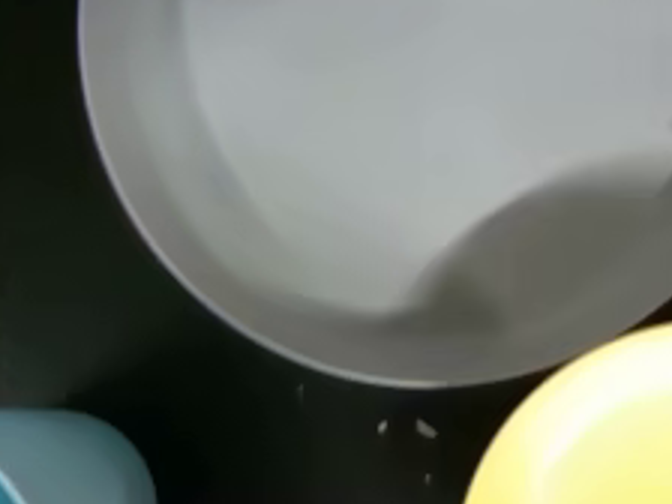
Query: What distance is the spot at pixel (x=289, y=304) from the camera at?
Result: 27.2cm
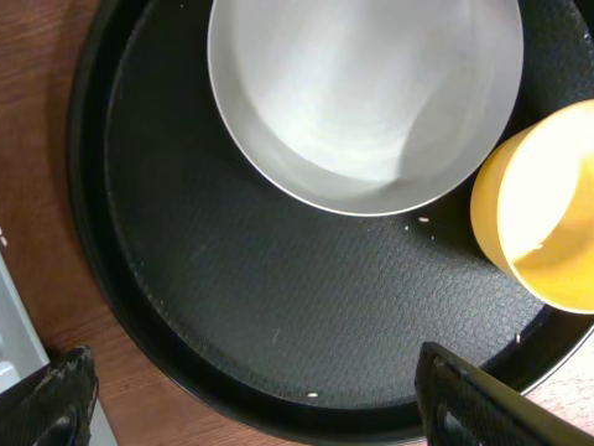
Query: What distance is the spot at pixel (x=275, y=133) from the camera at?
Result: 24.9cm
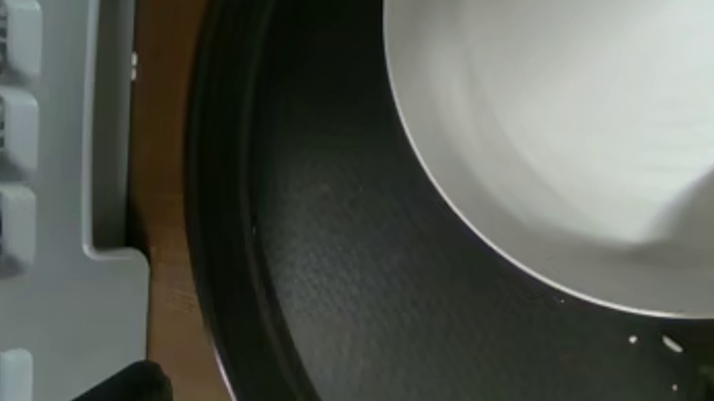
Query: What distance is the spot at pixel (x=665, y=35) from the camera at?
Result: 19.7cm
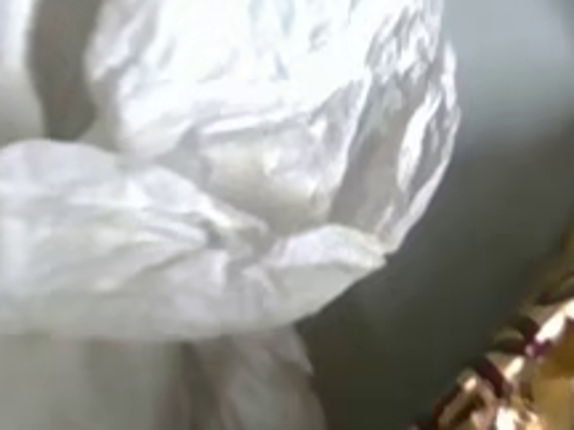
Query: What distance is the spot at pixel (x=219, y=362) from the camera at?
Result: 11.7cm
